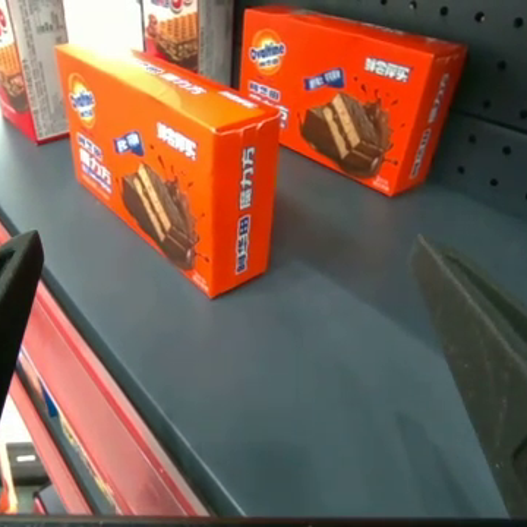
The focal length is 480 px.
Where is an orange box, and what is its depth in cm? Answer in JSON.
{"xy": [173, 139], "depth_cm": 24.3}
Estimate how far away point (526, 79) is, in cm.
29.6
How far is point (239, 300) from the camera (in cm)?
27.2
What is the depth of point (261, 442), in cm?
20.8
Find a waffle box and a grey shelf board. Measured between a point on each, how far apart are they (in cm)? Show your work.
Waffle box: at (189, 24), depth ~ 46.3 cm
Grey shelf board: at (283, 378), depth ~ 23.4 cm
Offset in the image plane ~ 29.5 cm
Depth offset = 46.3 - 23.4 = 22.9 cm
Straight-line distance = sqrt(offset in the image plane**2 + depth offset**2) = sqrt(29.5**2 + 22.9**2) = 37.3 cm
